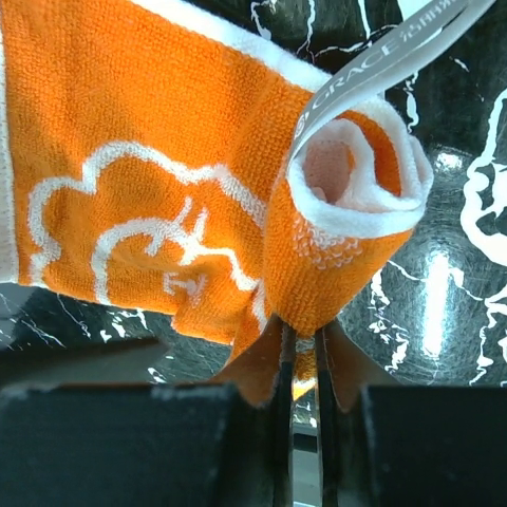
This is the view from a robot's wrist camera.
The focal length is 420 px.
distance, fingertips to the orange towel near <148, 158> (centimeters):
8
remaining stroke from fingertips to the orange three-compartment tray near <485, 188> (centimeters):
Not in this picture.
